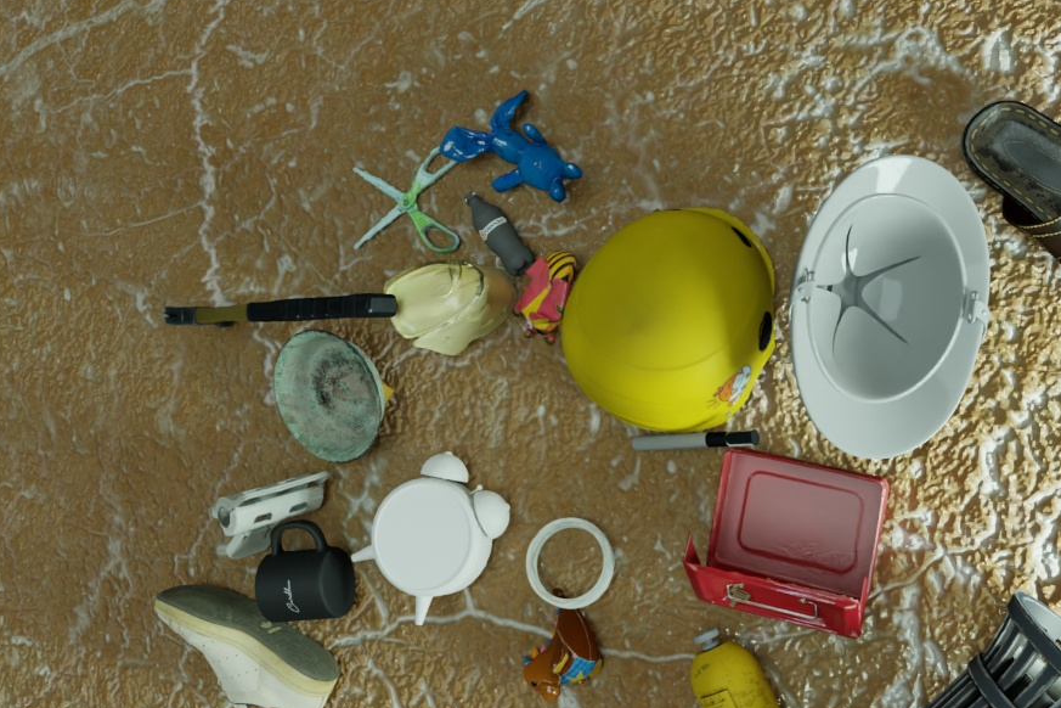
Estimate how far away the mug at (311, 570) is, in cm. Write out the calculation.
Endpoints: (301, 519), (301, 620)
Real size ≈ 11.5 cm
Size in the image = 620 - 519 = 101 px
Focal length ≈ 1120 px
Depth = focal length * real size / size in the image = 1120 * 11.5 / 101 = 127.5 cm
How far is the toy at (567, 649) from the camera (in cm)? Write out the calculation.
Endpoints: (525, 679), (593, 631)
Real size ≈ 8.8 cm
Size in the image = sqrt((593 - 525)^2 + (679 - 631)^2) = 83 px
Depth = focal length * real size / size in the image = 1120 * 8.8 / 83 = 118.7 cm
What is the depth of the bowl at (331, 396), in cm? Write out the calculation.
Endpoints: (330, 332), (330, 462)
Real size ≈ 14.9 cm
Size in the image = 462 - 332 = 130 px
Depth = focal length * real size / size in the image = 1120 * 14.9 / 130 = 128.4 cm
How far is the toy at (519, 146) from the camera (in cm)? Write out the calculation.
Endpoints: (496, 108), (561, 202)
Real size ≈ 12.4 cm
Size in the image = sqrt((561 - 496)^2 + (202 - 108)^2) = 114 px
Depth = focal length * real size / size in the image = 1120 * 12.4 / 114 = 121.8 cm
